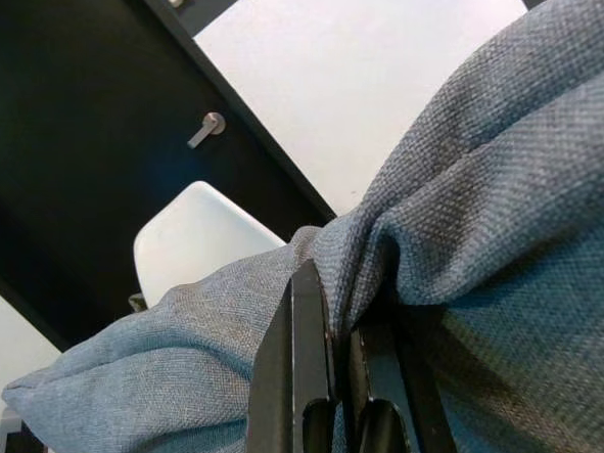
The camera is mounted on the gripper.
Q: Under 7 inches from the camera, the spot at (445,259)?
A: yes
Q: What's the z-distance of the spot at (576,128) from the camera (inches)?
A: 2.4 inches
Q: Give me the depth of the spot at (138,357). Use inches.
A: 5.6 inches
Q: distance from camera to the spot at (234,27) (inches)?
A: 41.5 inches
